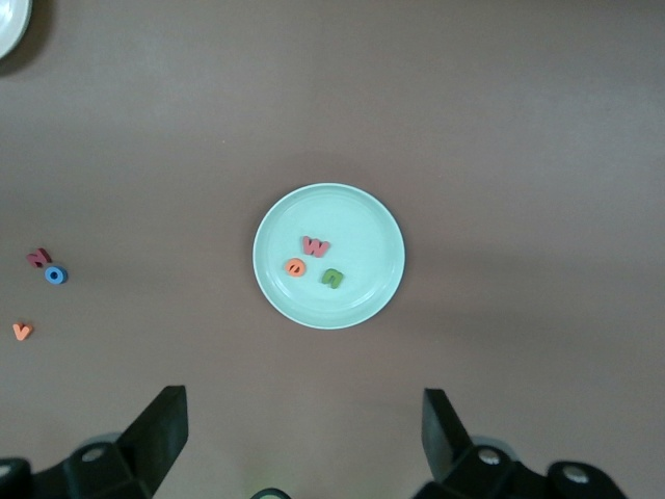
Query: how far forward along the approach axis is the plate seen at (345, 280) relative to the finger tips
1: 39.3 cm
2: 78.7 cm
Result: 1
Query: How far across, left or right, is the plate seen at (345, 280) from the jaws?
1: 2.9 cm left
2: 2.9 cm right
Result: 2
